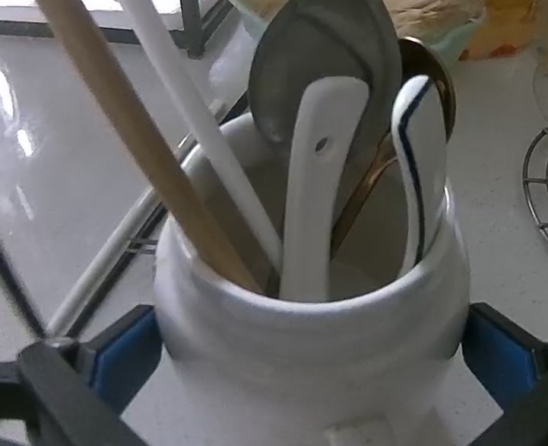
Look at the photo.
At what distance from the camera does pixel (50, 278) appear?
approximately 10.5 in
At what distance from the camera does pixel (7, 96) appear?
approximately 14.8 in
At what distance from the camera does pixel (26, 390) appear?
approximately 3.2 in
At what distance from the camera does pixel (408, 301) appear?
approximately 4.0 in
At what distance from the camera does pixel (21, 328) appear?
approximately 9.7 in
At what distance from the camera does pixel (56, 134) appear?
approximately 13.5 in
